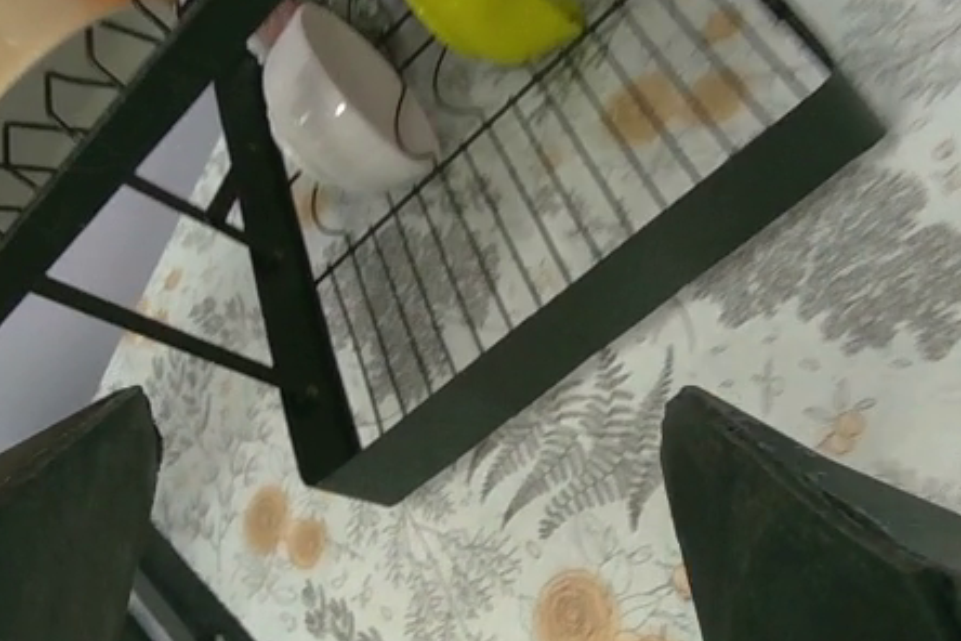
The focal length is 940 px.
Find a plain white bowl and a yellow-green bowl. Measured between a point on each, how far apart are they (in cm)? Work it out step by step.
Plain white bowl: at (353, 131), depth ≈ 46.7 cm
Yellow-green bowl: at (494, 3), depth ≈ 44.5 cm
Gap in the image plane ≈ 8.9 cm
Depth gap = 46.7 − 44.5 = 2.2 cm
Straight-line distance = √(gap in the image plane² + depth gap²) = √(8.9² + 2.2²) = 9.2 cm
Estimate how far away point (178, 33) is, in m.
0.249
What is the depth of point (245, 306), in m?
0.630
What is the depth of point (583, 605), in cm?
38.5
